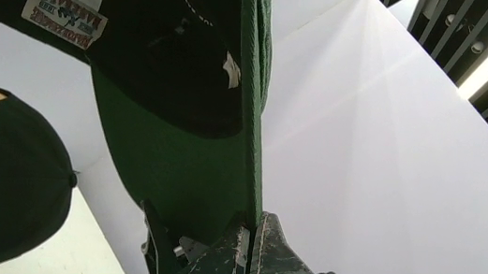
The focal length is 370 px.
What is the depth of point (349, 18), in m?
1.02
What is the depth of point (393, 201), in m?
0.90
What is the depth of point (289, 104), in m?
0.97
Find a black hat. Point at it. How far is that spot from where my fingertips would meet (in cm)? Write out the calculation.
Where the fingertips would meet: at (257, 220), depth ≈ 14.9 cm
Black hat: at (27, 180), depth ≈ 33.6 cm
Ahead = object depth - fingertip depth = 33.6 - 14.9 = 18.7 cm
Right of the fingertips ≈ -22.0 cm
Down from the fingertips ≈ -1.6 cm
Distance = √(ahead² + right² + down²) = √(18.7² + (-22.0)² + (-1.6)²) = 28.9 cm
